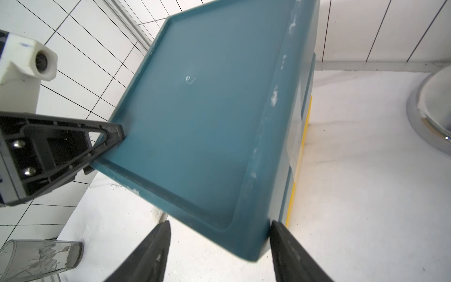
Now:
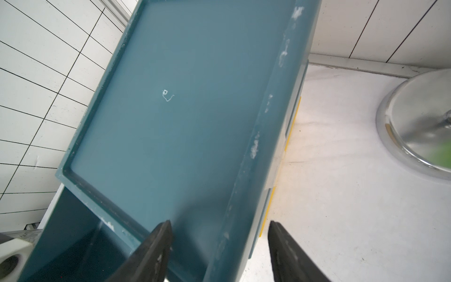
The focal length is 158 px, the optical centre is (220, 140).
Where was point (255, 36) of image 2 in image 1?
[286, 9]
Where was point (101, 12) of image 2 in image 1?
[133, 45]
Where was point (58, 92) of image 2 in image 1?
[91, 111]
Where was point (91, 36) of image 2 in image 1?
[123, 64]
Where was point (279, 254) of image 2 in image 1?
on the gripper
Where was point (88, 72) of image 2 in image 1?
[118, 94]
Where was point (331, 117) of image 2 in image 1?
[356, 115]
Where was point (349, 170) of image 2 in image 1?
[386, 166]
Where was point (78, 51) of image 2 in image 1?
[112, 76]
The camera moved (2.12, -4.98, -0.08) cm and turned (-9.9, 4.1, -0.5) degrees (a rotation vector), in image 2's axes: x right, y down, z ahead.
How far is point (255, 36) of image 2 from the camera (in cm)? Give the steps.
Same point in image 1: (286, 9)
Lens distortion: small, but non-square pixels can throw off triangulation
Depth by eye: about 11.3 cm
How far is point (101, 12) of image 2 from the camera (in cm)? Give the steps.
Same point in image 1: (133, 45)
Lens distortion: small, but non-square pixels can throw off triangulation
Depth by eye: about 51.4 cm
